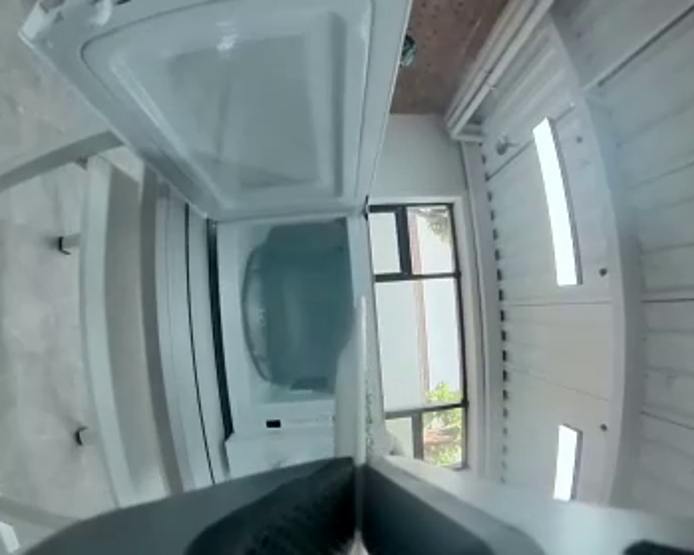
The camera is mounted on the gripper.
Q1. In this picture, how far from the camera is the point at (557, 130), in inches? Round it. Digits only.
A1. 76

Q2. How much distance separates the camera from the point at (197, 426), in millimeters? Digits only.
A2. 352

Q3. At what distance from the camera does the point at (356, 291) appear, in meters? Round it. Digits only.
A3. 0.43

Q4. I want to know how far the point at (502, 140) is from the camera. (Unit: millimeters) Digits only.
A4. 2201

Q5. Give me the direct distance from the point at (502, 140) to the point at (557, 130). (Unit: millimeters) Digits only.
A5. 446

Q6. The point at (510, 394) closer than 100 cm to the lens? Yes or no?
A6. no

